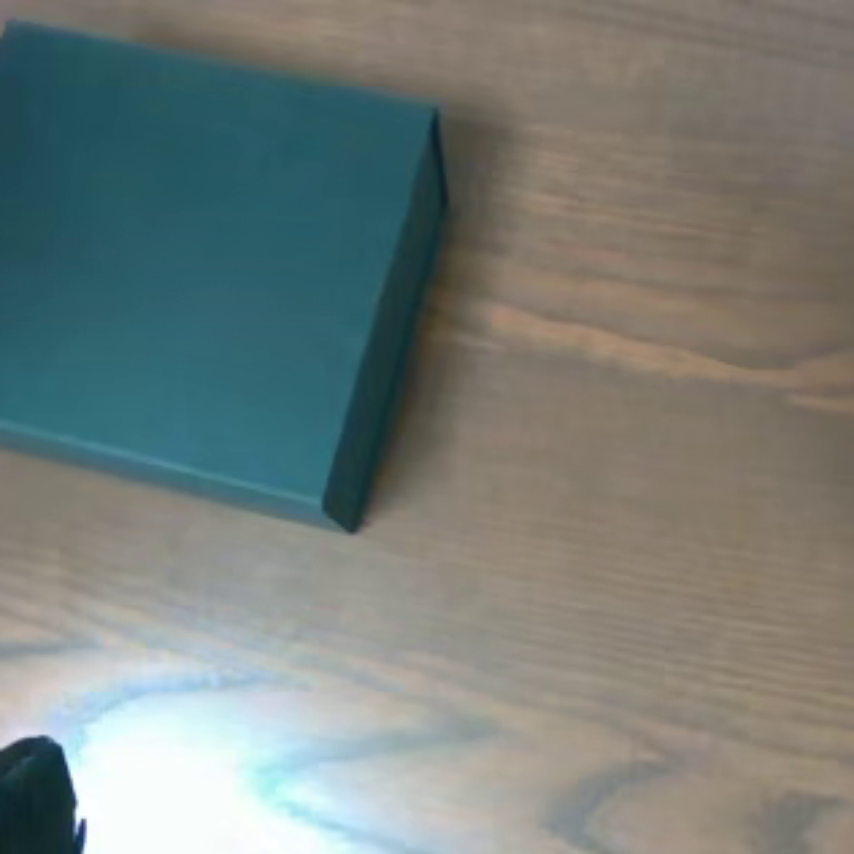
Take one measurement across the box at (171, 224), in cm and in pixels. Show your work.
Real size ≈ 18.4 cm
Edge pixels: (111, 470), (212, 61)
Size in pixels = √((212 - 111)² + (470 - 61)²) = 421 px
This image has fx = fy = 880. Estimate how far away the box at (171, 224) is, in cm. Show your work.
Distance = focal length · real size / size in pixels = 880 · 18.4 / 421 = 38.5 cm
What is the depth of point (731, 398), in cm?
43.2
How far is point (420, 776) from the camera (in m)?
0.402
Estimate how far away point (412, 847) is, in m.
0.397
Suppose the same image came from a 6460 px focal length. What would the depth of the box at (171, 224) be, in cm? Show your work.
Distance = focal length · real size / size in pixels = 6460 · 18.4 / 421 = 282.3 cm
